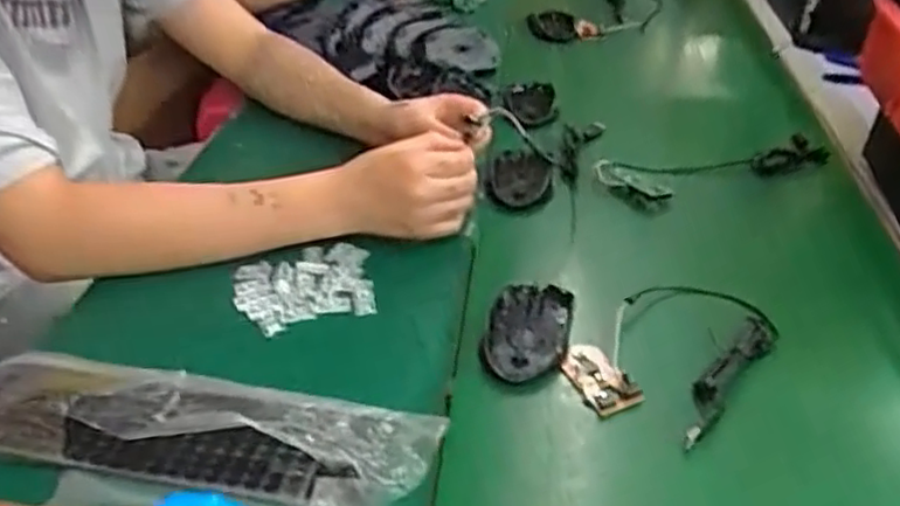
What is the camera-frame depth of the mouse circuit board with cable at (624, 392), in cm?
58.0
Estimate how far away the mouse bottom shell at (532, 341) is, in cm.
58.6
